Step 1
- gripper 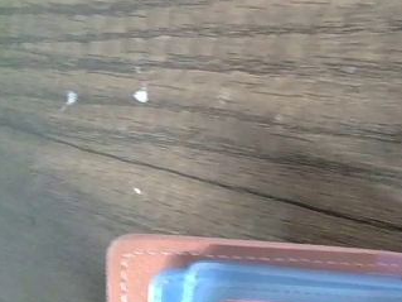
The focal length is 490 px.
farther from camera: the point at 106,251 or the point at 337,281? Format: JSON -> {"value": "point at 106,251"}
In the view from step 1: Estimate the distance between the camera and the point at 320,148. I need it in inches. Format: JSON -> {"value_in": 4.8}
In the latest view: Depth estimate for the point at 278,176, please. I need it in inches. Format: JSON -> {"value_in": 5.2}
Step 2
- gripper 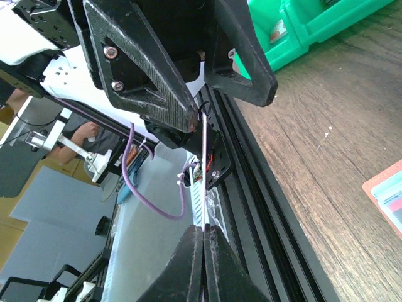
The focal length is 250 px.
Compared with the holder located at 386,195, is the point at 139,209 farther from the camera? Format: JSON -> {"value": true}
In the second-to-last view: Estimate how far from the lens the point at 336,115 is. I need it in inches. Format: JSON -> {"value_in": 4.7}
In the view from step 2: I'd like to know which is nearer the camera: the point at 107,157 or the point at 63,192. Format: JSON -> {"value": "point at 107,157"}
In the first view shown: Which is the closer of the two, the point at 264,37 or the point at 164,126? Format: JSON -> {"value": "point at 264,37"}
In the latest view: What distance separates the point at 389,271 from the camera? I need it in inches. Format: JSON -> {"value_in": 7.3}
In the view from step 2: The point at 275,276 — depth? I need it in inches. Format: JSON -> {"value_in": 10.1}
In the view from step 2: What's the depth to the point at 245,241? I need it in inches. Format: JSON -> {"value_in": 12.4}
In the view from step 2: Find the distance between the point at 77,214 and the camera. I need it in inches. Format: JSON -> {"value_in": 129.8}
